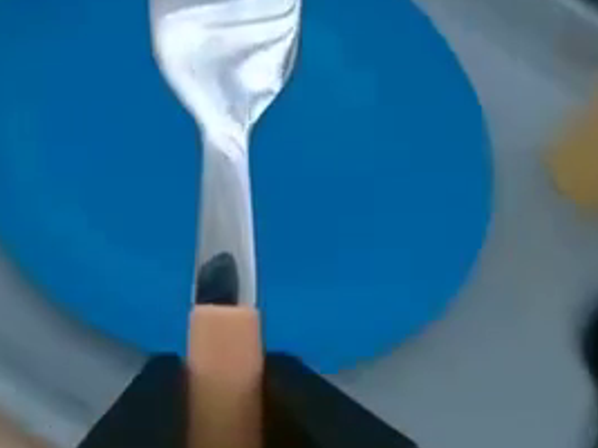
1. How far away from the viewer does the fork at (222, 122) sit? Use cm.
11.8cm
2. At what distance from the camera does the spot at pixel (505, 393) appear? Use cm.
35.3cm
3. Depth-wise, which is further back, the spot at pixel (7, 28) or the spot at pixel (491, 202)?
the spot at pixel (491, 202)
